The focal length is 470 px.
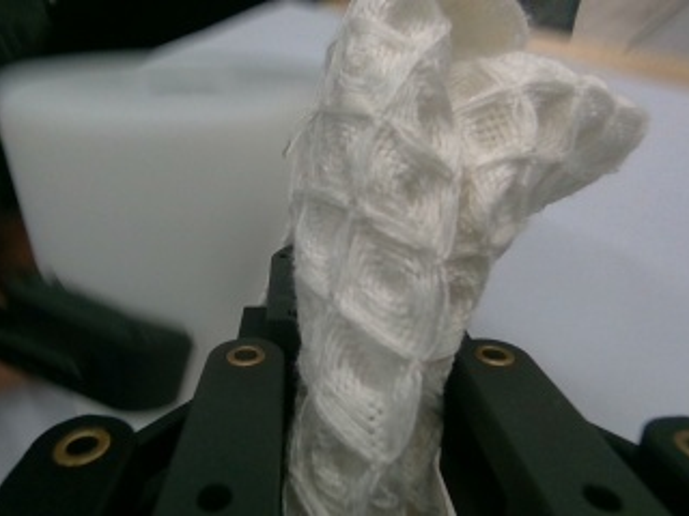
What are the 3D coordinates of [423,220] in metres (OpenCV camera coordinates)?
(0.011, -0.005, 0.067)

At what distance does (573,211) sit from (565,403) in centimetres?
19.9

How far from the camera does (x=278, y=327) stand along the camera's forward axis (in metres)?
0.086

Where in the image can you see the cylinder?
(149, 183)

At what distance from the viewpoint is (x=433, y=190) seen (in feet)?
0.221

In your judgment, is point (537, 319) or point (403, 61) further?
point (537, 319)

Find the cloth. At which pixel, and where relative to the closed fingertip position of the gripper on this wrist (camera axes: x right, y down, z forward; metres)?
(410, 267), offset (0.010, -0.005, -0.046)

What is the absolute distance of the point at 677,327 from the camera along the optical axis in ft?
0.635

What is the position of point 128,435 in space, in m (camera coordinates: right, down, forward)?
(-0.029, 0.023, 0.059)

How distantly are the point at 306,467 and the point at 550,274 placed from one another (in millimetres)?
176

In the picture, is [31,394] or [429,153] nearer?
[429,153]

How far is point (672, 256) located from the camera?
21.8cm

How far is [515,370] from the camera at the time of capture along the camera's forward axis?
7.4 cm

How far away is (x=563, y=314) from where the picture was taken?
0.661 feet

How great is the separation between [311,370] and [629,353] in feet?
0.534

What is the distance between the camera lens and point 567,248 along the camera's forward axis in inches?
8.90

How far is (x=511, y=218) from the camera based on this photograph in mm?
73

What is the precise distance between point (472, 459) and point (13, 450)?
189 mm
